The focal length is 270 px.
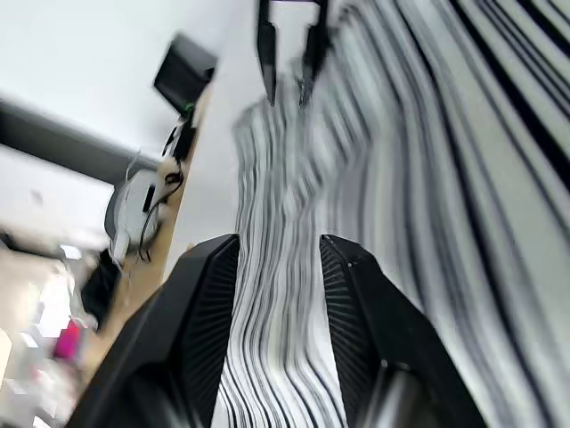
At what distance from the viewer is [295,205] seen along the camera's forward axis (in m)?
0.202

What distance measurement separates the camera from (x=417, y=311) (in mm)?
60

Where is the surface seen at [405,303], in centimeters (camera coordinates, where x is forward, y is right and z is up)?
(6.2, 2.7, -1.7)

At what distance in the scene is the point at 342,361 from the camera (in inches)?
2.82

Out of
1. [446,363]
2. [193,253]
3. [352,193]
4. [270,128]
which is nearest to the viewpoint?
[446,363]

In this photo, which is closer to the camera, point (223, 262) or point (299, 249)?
point (223, 262)

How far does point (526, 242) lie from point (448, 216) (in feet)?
0.096

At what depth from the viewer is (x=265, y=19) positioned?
20.0cm

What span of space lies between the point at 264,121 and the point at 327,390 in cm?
26.0

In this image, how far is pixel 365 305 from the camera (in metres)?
0.060

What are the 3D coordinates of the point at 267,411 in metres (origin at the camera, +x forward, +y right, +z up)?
(0.164, -0.011, -0.111)

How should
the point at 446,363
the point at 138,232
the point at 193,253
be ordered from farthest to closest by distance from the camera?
the point at 138,232
the point at 193,253
the point at 446,363

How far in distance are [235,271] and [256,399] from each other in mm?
125

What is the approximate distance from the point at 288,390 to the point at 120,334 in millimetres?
126

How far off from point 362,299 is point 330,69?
0.212 m

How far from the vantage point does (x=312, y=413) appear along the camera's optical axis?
0.140 meters

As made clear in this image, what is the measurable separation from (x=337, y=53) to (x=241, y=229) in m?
0.171

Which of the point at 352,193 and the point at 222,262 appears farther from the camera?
the point at 352,193

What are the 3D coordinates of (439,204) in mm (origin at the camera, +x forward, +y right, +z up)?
(126, 71, 11)

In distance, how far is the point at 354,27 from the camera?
210 mm

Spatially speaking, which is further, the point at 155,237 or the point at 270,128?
the point at 155,237

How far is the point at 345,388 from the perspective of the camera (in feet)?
0.229

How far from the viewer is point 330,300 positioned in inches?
3.55
